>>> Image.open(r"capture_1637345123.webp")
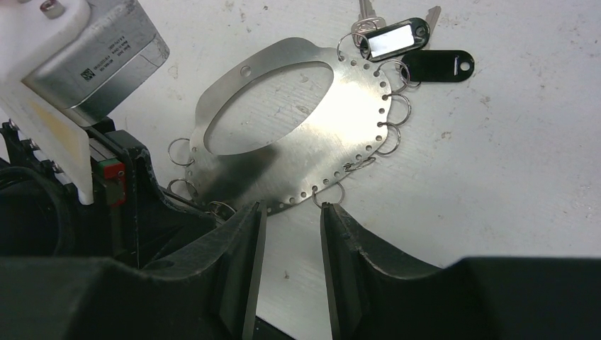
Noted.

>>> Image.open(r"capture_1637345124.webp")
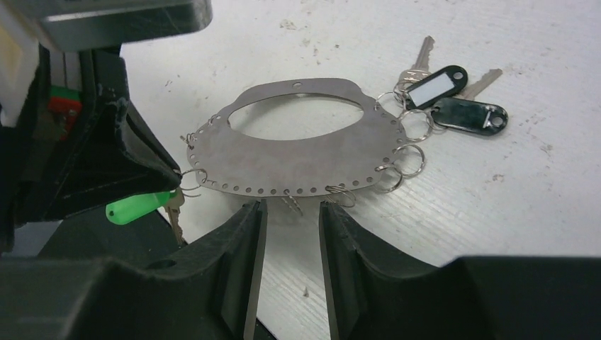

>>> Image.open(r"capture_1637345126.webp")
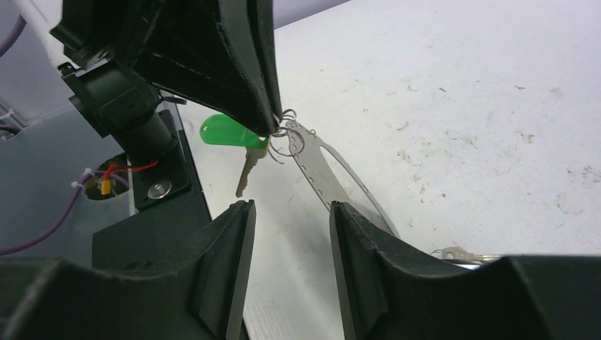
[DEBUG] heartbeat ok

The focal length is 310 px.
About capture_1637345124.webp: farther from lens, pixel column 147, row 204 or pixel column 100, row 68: pixel column 147, row 204
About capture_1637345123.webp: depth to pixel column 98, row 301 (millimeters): 32
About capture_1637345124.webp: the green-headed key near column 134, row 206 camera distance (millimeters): 214
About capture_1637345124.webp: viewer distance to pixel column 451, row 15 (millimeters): 248
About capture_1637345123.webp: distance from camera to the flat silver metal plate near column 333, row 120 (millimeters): 226
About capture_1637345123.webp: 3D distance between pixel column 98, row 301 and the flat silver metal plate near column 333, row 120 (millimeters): 206
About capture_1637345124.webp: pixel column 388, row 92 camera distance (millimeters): 246
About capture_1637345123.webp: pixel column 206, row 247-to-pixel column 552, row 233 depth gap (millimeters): 101
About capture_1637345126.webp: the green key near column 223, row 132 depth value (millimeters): 197
